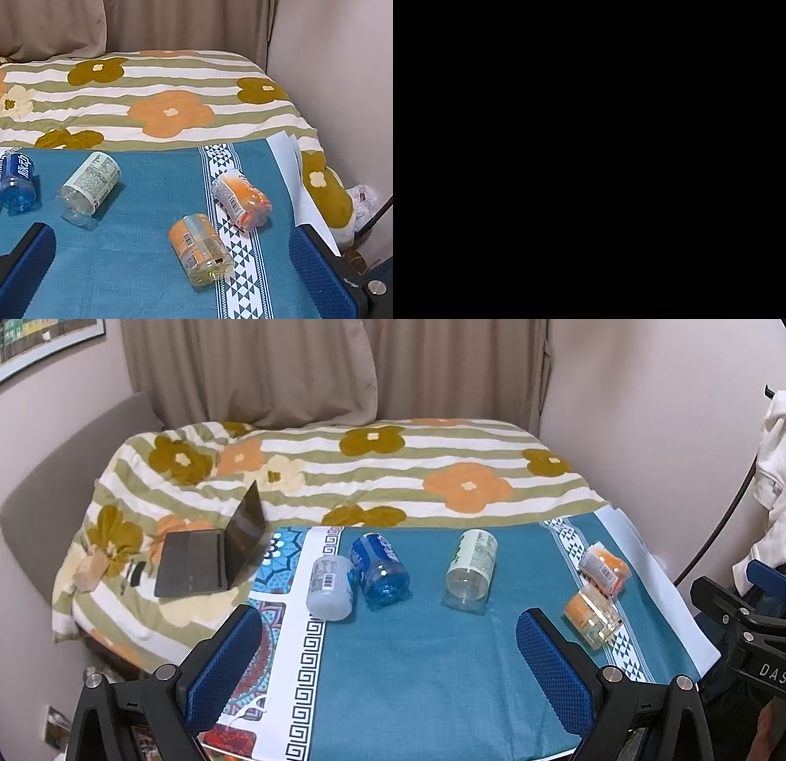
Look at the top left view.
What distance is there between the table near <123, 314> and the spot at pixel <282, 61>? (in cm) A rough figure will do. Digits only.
137

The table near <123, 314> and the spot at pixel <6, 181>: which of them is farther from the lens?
spot at pixel <6, 181>

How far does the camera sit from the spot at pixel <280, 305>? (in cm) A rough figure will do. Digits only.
32

